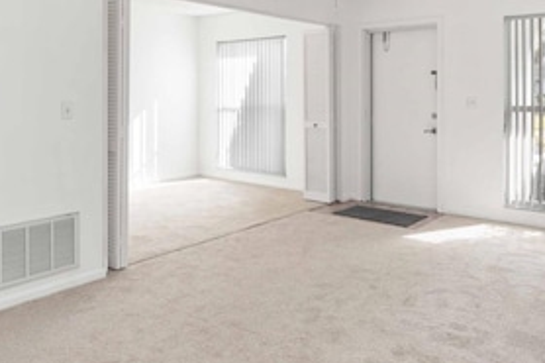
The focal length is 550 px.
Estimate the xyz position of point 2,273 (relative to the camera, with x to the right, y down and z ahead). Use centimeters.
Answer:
(-160, 52, 351)

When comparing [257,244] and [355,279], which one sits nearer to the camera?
[355,279]

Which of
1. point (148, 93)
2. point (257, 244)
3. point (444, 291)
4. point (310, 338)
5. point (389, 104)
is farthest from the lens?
point (148, 93)

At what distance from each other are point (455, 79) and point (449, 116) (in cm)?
39

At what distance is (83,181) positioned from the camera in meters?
3.85

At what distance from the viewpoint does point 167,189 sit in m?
7.52

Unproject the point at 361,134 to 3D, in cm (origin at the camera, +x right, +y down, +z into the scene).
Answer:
(103, -56, 631)

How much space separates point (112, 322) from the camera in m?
3.29

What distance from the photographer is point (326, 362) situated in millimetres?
2798

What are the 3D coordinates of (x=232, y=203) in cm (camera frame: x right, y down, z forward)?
(-46, 21, 656)

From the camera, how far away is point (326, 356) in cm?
285

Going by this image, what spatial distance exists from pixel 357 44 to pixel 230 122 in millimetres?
2669

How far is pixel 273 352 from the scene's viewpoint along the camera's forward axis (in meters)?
2.91

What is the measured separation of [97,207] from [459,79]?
12.0ft

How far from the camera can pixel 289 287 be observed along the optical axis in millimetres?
3782

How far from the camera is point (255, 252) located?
4.60 meters

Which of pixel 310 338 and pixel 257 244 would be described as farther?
pixel 257 244

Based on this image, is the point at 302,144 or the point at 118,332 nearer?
the point at 118,332

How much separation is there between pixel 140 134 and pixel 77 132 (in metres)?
4.02

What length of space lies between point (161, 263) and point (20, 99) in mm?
1610

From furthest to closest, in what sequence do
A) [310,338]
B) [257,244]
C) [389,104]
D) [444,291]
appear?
[389,104] → [257,244] → [444,291] → [310,338]

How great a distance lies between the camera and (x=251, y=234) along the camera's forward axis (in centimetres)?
515

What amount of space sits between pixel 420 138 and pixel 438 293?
2.75m
